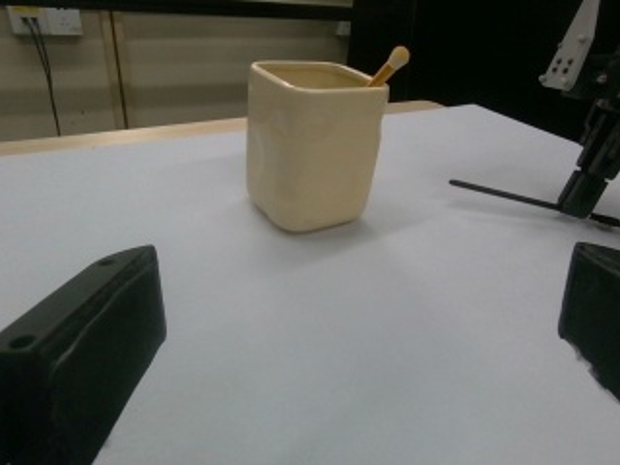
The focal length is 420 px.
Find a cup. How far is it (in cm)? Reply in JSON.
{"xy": [314, 109], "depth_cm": 26.3}
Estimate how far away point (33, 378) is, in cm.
5.5
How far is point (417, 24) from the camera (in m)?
1.44
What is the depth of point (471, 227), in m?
0.36
